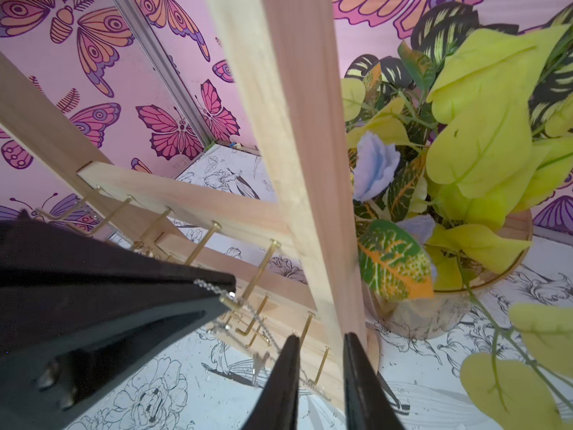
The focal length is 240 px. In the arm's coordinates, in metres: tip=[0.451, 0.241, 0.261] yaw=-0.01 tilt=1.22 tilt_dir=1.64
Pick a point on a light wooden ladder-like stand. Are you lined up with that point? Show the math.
Light wooden ladder-like stand: pixel (277, 34)
Spot straight below the gripper: (364, 416)
Gap right in the image ≈ 0.010 m (measured parallel to the ground, though from here the point appears left of the landing spot)
Gap up in the image ≈ 0.023 m
Image right, in the arm's axes = (cos(yaw), sin(yaw)) = (cos(-0.01), sin(-0.01)) = (1.000, -0.010)
Image up, in the arm's axes = (-sin(yaw), cos(yaw)) = (0.010, 1.000)
Move = gap right × image right + gap up × image up = 0.010 × (1.000, -0.010) + 0.023 × (0.010, 1.000) = (0.010, 0.023) m
Goal = tip + move = (0.451, 0.241) + (0.010, 0.023) = (0.461, 0.264) m
Distance to move = √(0.010² + 0.023²) = 0.025 m
Lined up (within 0.02 m)? 0.025 ≥ 0.02, so no
